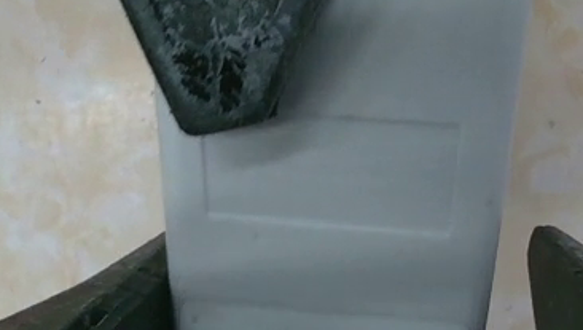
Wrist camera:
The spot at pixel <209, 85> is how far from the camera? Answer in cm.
about 8.9 cm
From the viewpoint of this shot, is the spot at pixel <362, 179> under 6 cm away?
no
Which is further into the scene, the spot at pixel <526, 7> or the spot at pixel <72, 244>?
the spot at pixel <72, 244>
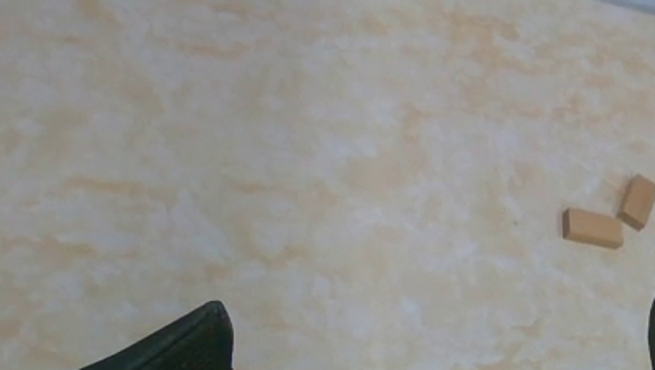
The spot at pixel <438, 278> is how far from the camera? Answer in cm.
about 52.8 cm
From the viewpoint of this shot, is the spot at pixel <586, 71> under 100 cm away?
yes
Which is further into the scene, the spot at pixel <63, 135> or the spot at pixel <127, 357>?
the spot at pixel <63, 135>
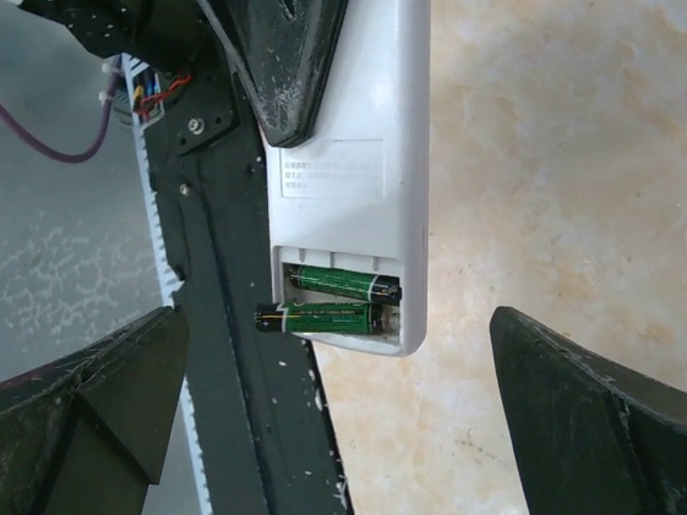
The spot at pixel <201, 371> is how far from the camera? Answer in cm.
about 42.0 cm
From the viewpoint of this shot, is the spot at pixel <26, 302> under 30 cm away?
no
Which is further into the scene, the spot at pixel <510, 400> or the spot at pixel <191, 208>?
the spot at pixel <191, 208>
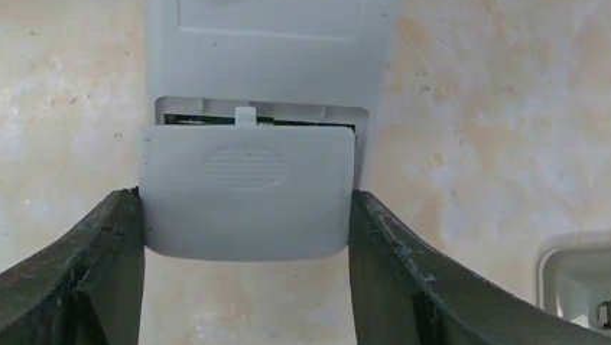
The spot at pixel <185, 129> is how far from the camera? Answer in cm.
about 13.6 cm
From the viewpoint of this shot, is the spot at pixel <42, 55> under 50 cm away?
yes
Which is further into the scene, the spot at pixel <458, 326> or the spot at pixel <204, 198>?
the spot at pixel <204, 198>
